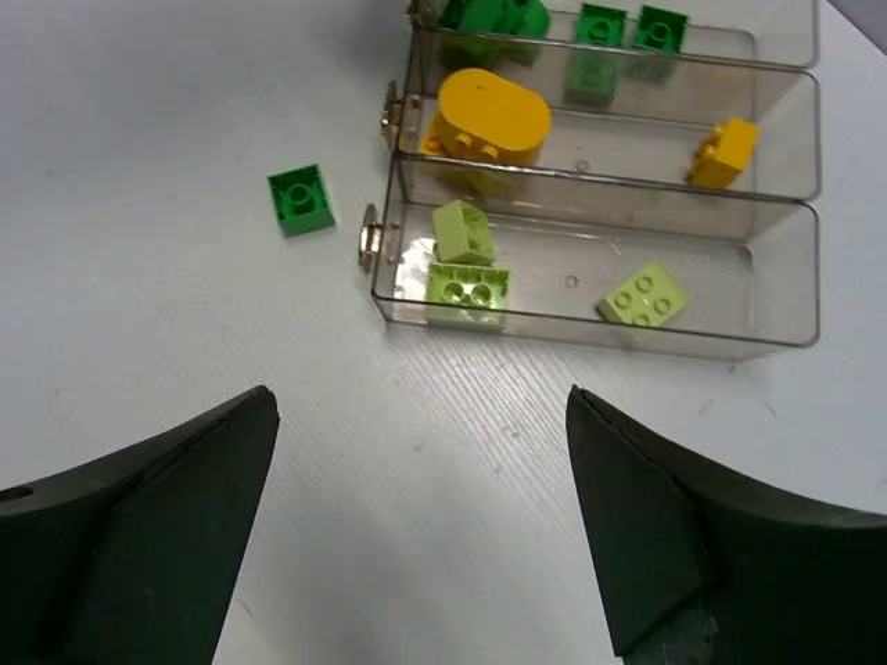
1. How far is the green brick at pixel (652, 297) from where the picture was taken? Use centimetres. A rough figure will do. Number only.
31
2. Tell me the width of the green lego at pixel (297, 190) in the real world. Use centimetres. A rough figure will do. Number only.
3
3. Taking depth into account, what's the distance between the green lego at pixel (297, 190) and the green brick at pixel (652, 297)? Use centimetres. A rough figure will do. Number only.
22
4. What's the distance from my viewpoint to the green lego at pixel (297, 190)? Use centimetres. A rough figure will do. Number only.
33
